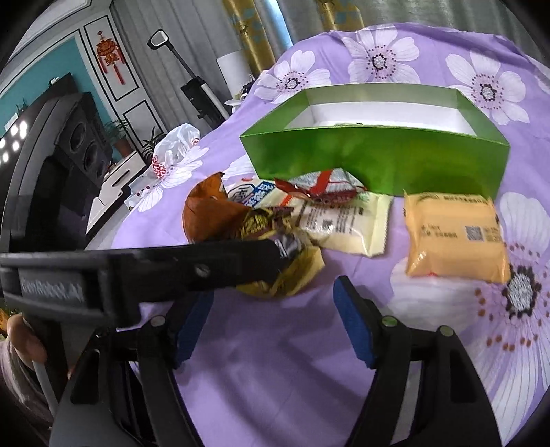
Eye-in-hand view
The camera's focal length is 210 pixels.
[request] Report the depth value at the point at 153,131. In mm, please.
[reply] 1927 mm.
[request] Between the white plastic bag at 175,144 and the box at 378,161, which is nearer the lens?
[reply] The box.
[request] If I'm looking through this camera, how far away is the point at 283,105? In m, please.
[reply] 0.273 m.
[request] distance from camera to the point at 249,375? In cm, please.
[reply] 10.7 cm.
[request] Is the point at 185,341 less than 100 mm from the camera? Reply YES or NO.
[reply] YES.
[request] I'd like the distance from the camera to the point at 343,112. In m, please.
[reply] 0.318 m.
